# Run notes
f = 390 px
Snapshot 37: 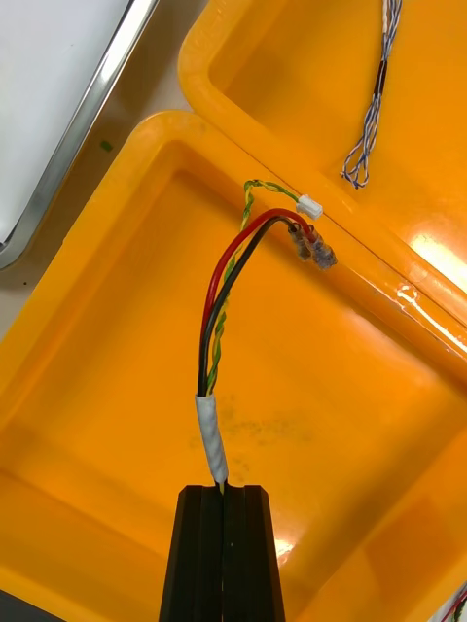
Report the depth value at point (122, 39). 21.8 cm
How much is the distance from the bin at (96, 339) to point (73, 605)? 17.6 cm
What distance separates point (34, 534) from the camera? 27.0 cm
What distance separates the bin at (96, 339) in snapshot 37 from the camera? 27.8 cm
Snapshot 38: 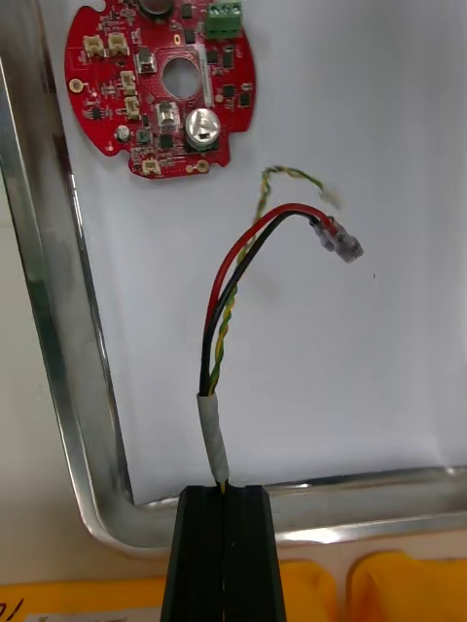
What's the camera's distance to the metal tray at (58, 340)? 19.3 cm
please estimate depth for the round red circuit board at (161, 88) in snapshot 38 18.5 cm
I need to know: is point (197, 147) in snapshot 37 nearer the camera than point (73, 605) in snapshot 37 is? Yes
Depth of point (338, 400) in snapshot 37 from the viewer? 29.9 cm
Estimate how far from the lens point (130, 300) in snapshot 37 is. 27.4 cm
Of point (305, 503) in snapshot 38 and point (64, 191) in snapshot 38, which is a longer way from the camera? Point (305, 503) in snapshot 38
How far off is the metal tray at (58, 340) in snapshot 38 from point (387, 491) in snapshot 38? 20.9 cm
